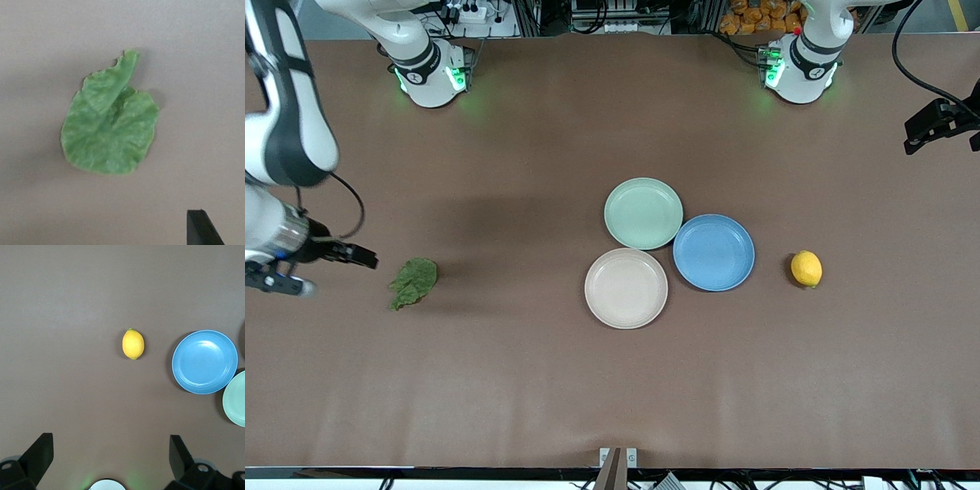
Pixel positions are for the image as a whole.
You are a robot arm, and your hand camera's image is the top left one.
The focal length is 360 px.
I'd like the real length of the lettuce at (111,124), please. [cm] Around 14.5 centimeters, longest side.
Looking at the lettuce at (111,124), how wide is it (cm)? I'd put it at 9.5 centimeters.
